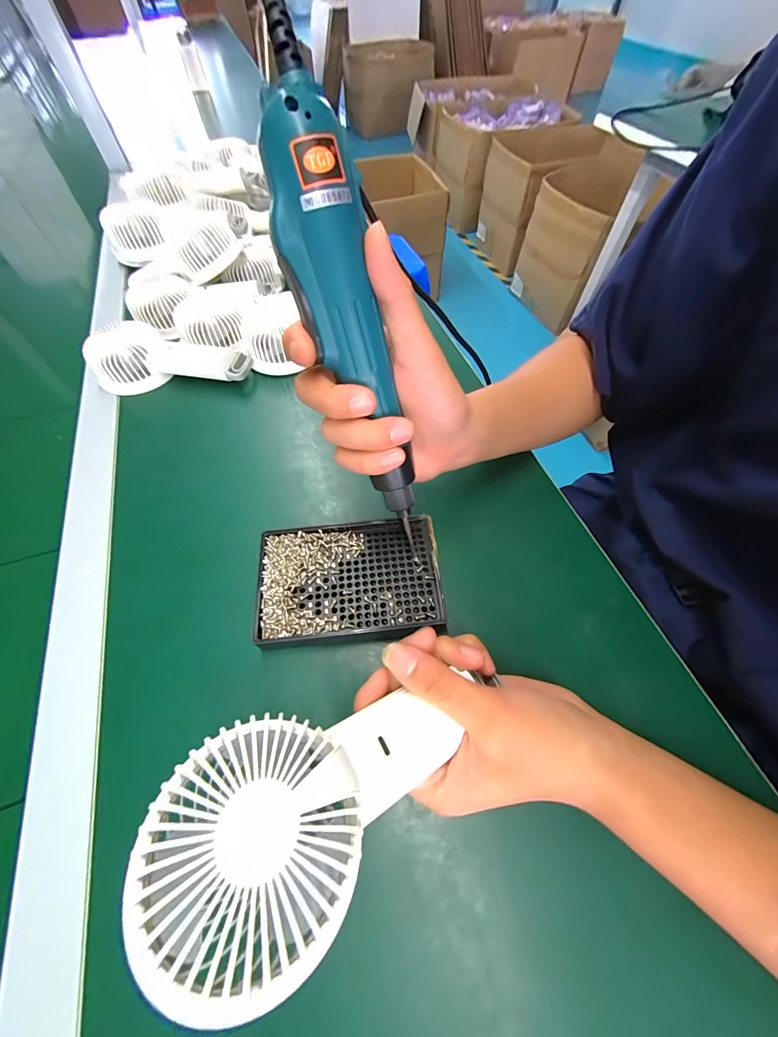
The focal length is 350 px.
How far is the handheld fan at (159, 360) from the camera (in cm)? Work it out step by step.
Opposite edges: (91, 372), (244, 352)
True size ≈ 17.9 cm
Size in pixels = √((244 − 91)² + (372 − 352)²) = 154 px
Distance = focal length × true size / size in pixels = 350 × 17.9 / 154 = 40.7 cm
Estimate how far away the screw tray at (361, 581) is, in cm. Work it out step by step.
Opposite edges: (257, 594), (440, 574)
True size ≈ 14.4 cm
Size in pixels = √((440 − 257)² + (594 − 574)²) = 184 px
Distance = focal length × true size / size in pixels = 350 × 14.4 / 184 = 27.4 cm
